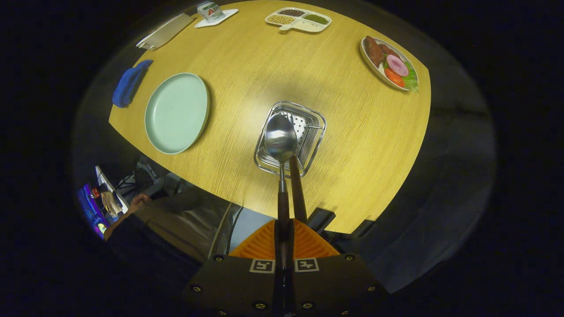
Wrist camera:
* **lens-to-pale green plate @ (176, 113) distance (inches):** 9.7
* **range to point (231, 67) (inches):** 9.0
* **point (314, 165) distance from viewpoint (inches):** 11.8
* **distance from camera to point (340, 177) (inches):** 12.2
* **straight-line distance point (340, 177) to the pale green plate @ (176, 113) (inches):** 16.6
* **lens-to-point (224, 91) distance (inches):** 9.7
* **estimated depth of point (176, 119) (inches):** 9.9
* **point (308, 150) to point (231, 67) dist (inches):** 10.7
